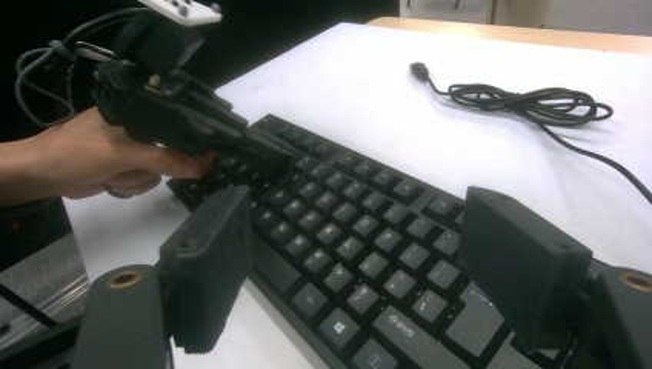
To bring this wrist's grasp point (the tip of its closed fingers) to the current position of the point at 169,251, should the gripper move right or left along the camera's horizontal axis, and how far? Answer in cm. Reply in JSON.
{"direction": "left", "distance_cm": 4.1}

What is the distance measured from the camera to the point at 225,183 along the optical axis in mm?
282

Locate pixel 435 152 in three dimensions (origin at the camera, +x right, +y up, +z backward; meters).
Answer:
(0.094, 0.027, -0.284)

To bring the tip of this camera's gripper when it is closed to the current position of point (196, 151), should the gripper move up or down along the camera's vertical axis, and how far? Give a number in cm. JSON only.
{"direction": "up", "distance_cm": 2.9}

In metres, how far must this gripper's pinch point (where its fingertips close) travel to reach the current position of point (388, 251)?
0.093

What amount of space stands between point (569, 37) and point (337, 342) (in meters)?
0.469

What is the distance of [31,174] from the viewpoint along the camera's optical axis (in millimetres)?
249

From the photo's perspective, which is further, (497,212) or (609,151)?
(609,151)

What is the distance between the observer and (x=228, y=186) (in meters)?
0.280

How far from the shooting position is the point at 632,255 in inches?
7.20

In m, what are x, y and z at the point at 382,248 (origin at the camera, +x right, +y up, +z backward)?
(0.033, -0.038, -0.197)

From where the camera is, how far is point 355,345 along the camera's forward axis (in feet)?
0.532

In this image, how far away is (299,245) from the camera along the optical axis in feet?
0.703

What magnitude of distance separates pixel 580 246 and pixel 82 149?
11.45 inches

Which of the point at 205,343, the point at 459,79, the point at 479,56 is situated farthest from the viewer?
the point at 479,56

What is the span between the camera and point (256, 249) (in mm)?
223

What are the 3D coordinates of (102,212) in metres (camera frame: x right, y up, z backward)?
(-0.218, -0.028, -0.324)

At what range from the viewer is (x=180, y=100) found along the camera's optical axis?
0.786ft

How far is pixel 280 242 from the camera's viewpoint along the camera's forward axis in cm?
22.0

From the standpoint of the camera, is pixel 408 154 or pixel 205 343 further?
pixel 408 154

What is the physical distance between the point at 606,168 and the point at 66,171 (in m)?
0.391

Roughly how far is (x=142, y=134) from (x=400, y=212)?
177 millimetres

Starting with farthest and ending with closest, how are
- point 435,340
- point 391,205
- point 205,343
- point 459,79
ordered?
point 459,79, point 391,205, point 435,340, point 205,343

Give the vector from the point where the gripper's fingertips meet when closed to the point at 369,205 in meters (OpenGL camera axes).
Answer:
(0.021, -0.007, -0.112)

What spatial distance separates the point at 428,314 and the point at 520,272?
9.9cm

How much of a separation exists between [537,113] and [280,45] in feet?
1.712

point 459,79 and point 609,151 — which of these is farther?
point 459,79
